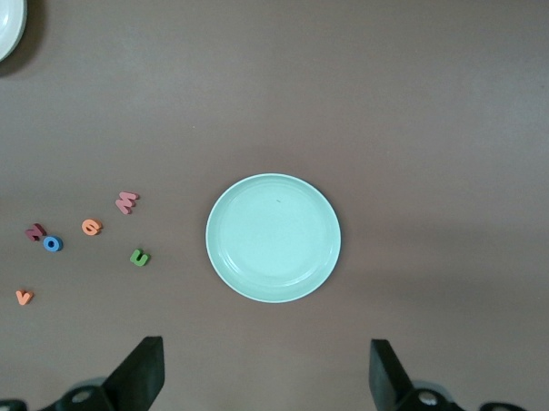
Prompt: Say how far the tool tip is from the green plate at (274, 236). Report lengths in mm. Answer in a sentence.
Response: The gap from the gripper tips to the green plate at (274, 236) is around 376 mm.

